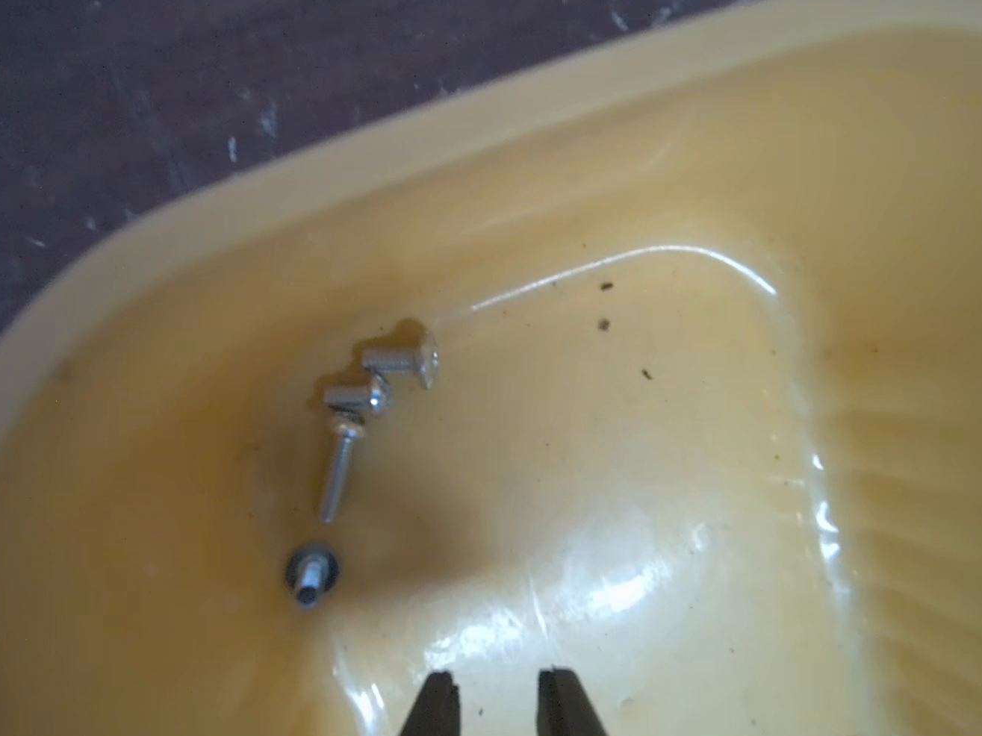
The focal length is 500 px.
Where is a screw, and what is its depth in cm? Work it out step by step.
Position in the image: (348, 428)
Endpoints: (337, 510), (348, 412)
Apparent span = sqrt((348 - 337)^2 + (510 - 412)^2) = 99 px
Real span: about 2.1 cm
Distance = focal length * real span / apparent span = 500 * 2.1 / 99 = 10.6 cm
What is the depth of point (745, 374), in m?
0.13
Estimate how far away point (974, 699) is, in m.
0.12
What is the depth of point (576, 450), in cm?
12.4
